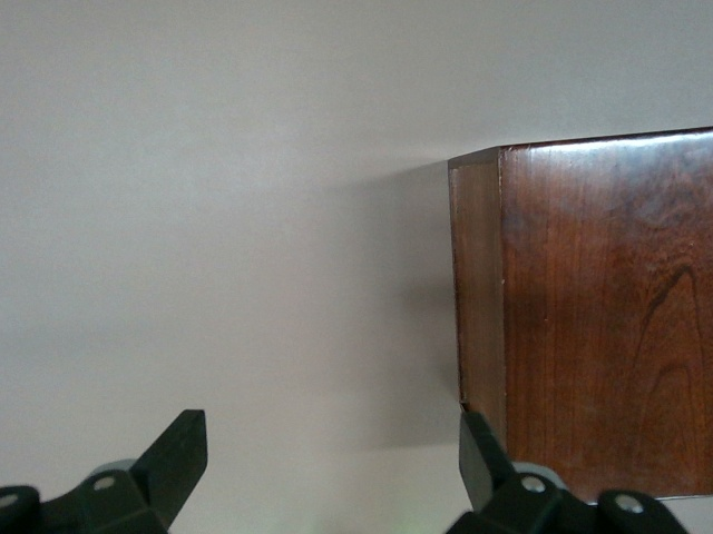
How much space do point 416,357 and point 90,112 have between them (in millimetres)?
538

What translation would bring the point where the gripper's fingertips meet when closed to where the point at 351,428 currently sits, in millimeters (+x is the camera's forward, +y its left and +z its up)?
(467, 2, -168)

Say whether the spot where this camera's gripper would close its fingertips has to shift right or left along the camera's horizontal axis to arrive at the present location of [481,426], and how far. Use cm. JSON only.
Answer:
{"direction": "right", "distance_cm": 4.9}

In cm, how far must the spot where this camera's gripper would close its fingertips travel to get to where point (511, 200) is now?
26.5

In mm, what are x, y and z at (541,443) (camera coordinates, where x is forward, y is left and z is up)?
(400, -170, -160)

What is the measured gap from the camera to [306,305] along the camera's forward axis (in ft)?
1.95

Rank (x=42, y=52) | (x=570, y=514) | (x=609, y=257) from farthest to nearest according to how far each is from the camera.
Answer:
(x=42, y=52), (x=609, y=257), (x=570, y=514)

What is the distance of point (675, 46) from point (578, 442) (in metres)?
0.49

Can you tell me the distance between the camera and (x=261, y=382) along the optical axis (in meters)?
0.62

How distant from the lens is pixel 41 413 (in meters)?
0.63

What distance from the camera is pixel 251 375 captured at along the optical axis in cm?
61.6

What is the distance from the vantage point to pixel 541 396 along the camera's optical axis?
39.1 cm

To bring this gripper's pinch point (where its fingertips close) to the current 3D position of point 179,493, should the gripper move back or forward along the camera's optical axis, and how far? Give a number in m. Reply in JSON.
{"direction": "back", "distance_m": 0.030}

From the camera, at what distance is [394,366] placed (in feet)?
2.01

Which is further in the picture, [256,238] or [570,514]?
[256,238]

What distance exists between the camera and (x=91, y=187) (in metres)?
0.57

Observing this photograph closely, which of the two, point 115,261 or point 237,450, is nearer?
point 115,261

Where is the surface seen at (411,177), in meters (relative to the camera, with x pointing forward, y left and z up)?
(0.562, -0.067, 0.123)

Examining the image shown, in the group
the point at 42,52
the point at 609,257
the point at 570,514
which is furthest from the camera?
the point at 42,52

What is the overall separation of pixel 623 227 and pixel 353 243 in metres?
0.32

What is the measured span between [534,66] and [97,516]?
1.983ft

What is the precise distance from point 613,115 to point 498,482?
576 millimetres

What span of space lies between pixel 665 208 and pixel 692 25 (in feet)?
1.10

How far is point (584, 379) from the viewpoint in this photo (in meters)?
0.39

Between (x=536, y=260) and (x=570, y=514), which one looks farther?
(x=536, y=260)

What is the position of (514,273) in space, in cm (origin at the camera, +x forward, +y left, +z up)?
(36.9, -13.2, -0.1)

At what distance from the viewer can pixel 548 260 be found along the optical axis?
36.7cm
